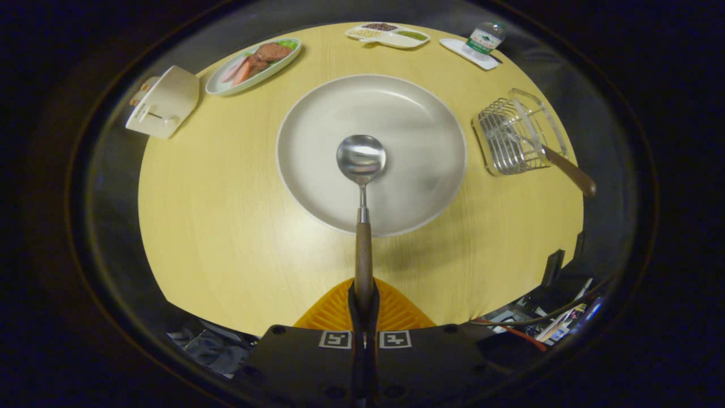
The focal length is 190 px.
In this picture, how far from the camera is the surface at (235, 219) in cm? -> I'd say 18.7 centimeters.
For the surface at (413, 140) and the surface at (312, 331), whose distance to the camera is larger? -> That's the surface at (413, 140).
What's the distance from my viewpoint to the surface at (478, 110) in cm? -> Maybe 21.0 centimeters.
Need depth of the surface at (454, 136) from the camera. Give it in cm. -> Depth: 17.8 centimeters.
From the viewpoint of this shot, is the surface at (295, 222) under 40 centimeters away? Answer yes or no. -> Yes.
